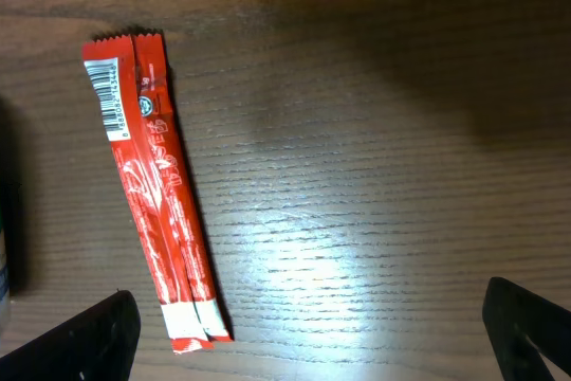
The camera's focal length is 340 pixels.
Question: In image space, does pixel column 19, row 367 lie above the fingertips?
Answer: no

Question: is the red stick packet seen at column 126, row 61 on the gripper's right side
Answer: no

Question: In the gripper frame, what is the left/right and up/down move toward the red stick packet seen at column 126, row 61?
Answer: left by 7.0 cm, then up by 6.1 cm

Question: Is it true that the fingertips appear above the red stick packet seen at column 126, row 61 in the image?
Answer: no

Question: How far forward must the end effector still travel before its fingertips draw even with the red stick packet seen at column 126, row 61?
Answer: 7.2 cm

